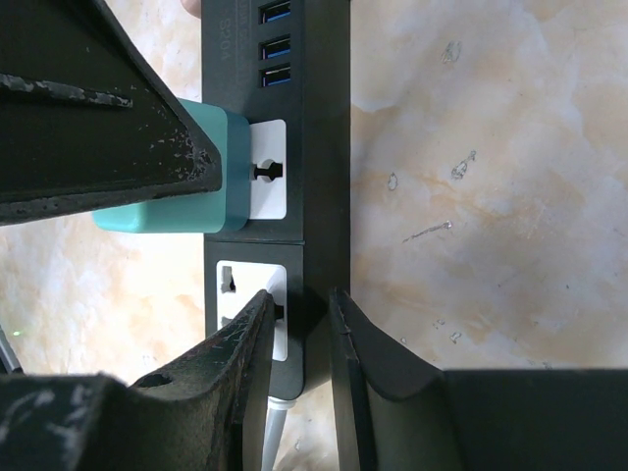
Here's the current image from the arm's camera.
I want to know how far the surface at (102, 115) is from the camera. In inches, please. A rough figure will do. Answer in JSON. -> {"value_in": 4}
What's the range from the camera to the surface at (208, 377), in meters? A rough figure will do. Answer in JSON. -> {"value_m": 0.07}
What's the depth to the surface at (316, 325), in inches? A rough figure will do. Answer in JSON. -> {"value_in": 6}
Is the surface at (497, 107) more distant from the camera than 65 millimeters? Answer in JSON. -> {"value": true}
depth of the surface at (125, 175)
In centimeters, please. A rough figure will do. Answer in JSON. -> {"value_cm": 10}
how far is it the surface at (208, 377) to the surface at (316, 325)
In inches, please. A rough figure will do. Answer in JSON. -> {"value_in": 3}
